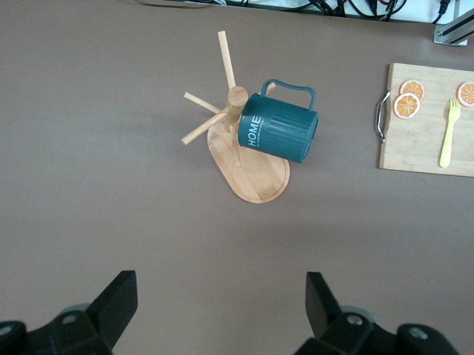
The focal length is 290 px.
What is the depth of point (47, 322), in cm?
62.3
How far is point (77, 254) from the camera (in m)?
0.620
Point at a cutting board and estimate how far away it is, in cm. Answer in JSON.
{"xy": [412, 146], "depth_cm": 64.9}
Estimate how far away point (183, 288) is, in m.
0.642
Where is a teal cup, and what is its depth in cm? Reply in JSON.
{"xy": [275, 127], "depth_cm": 37.7}
